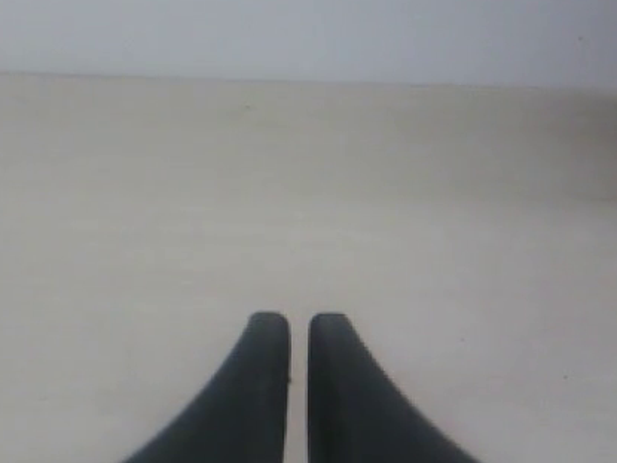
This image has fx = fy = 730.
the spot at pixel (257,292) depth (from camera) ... 42.8 cm.
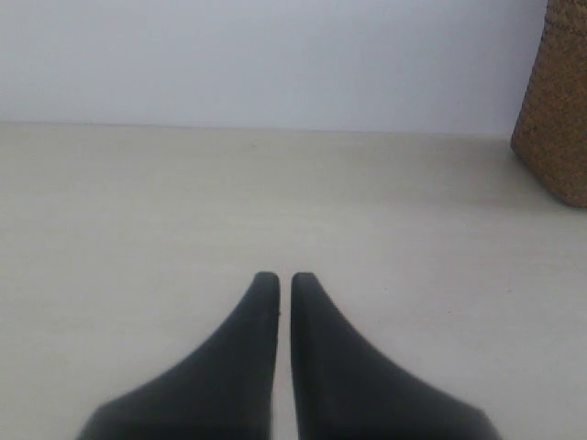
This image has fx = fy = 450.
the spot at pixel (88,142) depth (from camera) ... 64.4 cm.
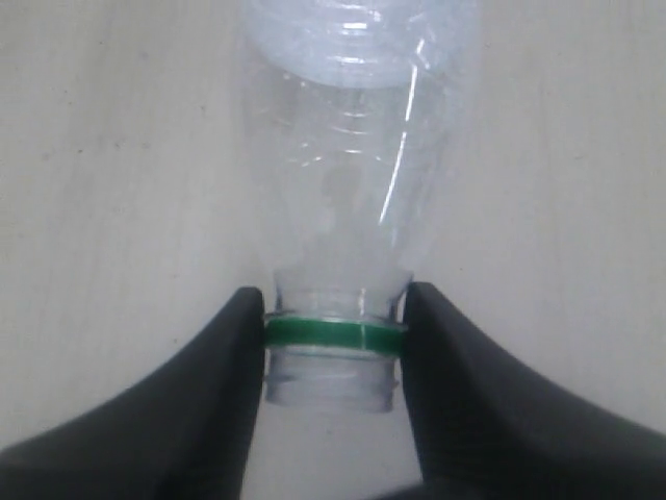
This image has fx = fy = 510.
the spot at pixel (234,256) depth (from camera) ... 17.1 cm.
